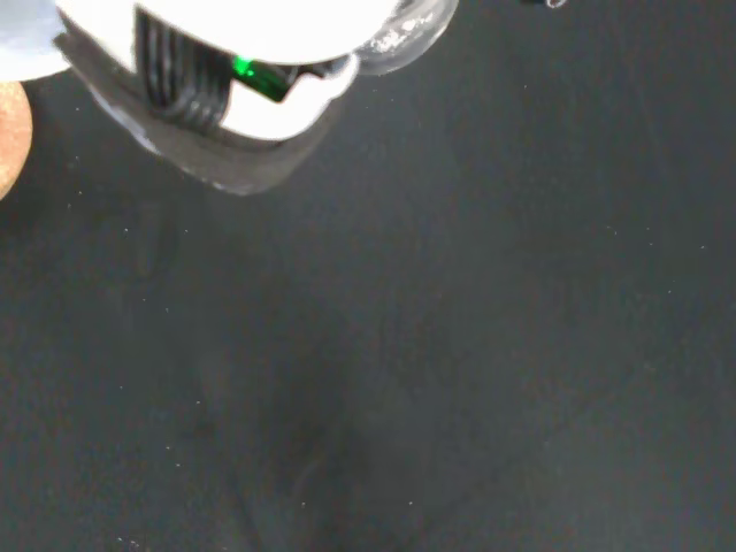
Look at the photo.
farthest of the point at [651, 202] and the point at [212, 453] - the point at [651, 202]
depth order the point at [390, 90] vs the point at [661, 213] - farther - the point at [661, 213]
camera-to-point at [94, 497] distance - 311 mm
camera-to-point at [657, 337] distance - 531 mm
range the point at [212, 453] to the point at [661, 213] - 389 mm
